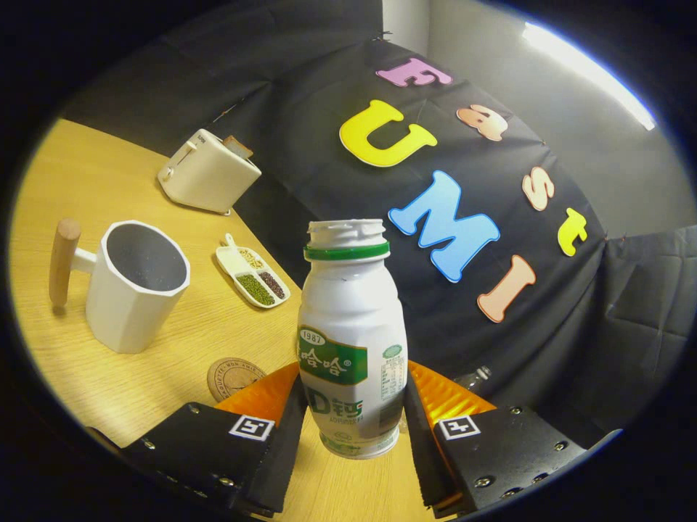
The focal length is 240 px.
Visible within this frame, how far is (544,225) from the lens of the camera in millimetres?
506

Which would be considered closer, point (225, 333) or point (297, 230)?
point (225, 333)

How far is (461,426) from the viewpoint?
0.058m

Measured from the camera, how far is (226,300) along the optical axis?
294 millimetres

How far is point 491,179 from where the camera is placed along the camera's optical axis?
0.531 metres

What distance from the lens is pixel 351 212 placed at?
1.912 feet

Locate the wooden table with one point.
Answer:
(106,173)

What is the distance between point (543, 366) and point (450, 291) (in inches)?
15.84

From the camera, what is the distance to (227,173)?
42.4 centimetres

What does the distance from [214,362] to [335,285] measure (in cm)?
19.1

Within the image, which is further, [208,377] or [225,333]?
[225,333]

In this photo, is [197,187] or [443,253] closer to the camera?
[197,187]

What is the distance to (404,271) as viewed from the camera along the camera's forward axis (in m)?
0.563

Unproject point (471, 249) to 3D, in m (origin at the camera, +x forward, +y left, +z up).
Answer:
(0.539, -0.306, 0.035)

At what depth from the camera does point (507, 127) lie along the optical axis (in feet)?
1.699

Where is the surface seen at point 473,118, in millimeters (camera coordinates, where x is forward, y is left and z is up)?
(535, -377, 517)

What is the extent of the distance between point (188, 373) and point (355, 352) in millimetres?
174

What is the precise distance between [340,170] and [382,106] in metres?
0.293
